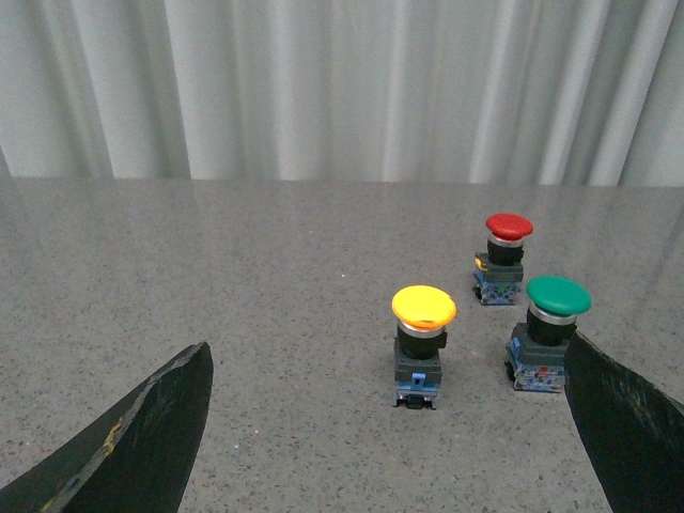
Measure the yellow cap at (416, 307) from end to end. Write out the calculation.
Physical size ≈ 3.7 cm
Edge pixels: (392, 307), (455, 307)
Apparent size = 455 - 392 = 63 px
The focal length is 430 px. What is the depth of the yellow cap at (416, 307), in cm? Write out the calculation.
Depth = focal length · physical size / apparent size = 430 · 3.7 / 63 = 25.3 cm
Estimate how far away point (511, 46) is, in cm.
57.3
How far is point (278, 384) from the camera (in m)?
0.299
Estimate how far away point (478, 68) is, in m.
0.602
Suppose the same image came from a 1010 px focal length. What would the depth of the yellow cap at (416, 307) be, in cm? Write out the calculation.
Depth = focal length · physical size / apparent size = 1010 · 3.7 / 63 = 59.3 cm
